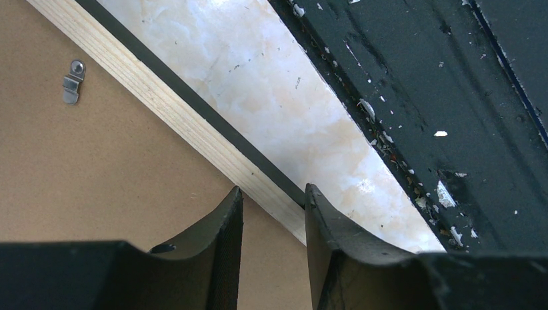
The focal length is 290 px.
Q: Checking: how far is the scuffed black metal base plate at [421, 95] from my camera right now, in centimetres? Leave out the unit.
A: 14.0
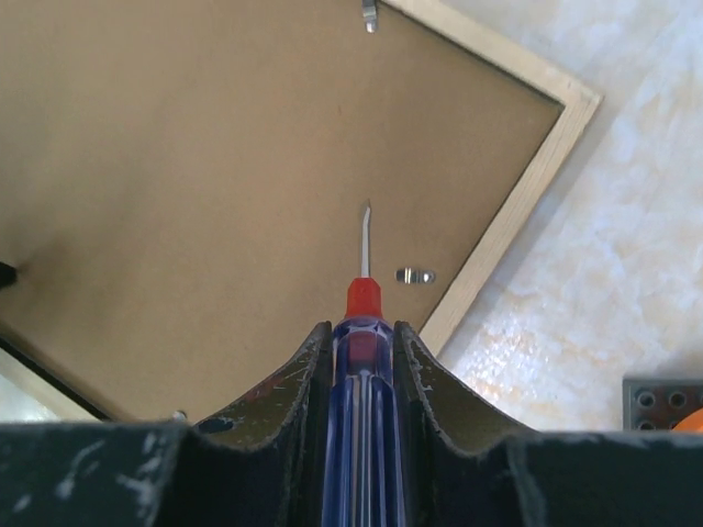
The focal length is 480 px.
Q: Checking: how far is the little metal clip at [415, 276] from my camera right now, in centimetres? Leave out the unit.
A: 27.9
